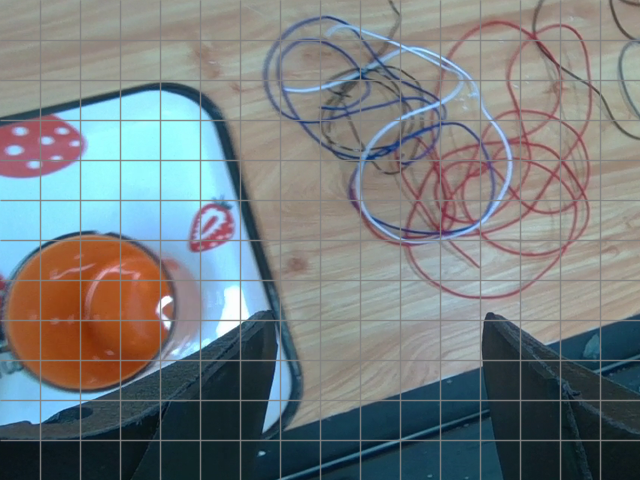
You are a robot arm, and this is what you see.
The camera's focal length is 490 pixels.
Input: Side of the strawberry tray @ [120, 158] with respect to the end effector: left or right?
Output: left
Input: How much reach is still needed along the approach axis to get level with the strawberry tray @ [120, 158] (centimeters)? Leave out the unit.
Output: 20.0
